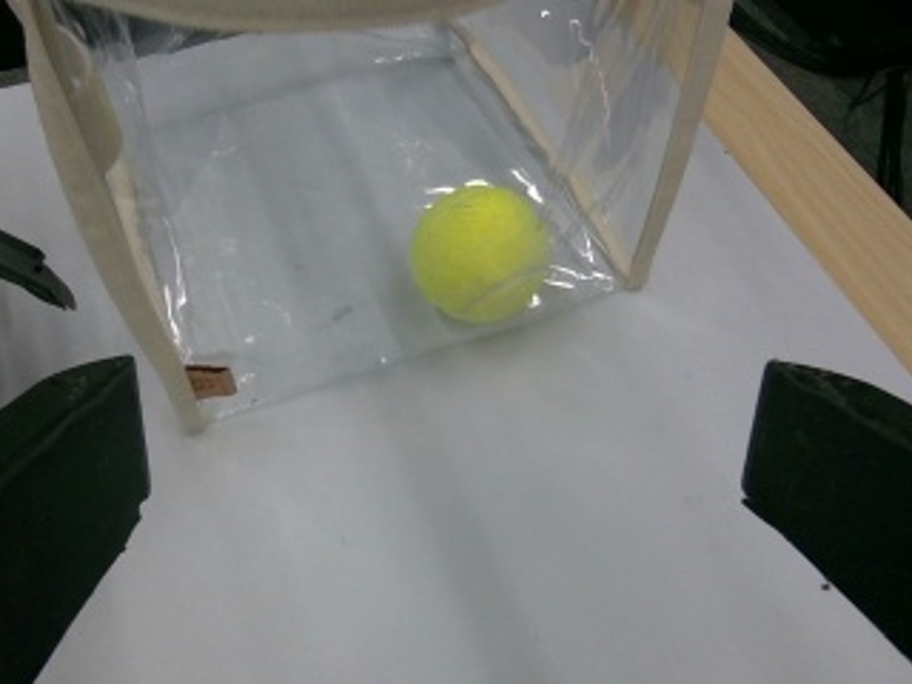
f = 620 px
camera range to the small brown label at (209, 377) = 10 inches
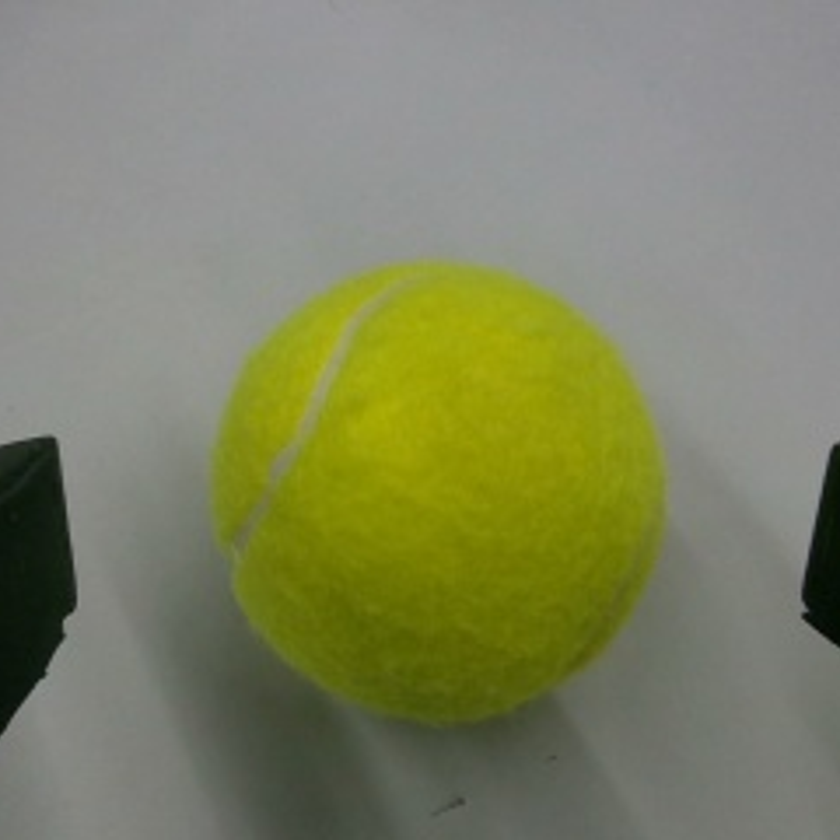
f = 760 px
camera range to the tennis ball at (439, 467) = 3 inches
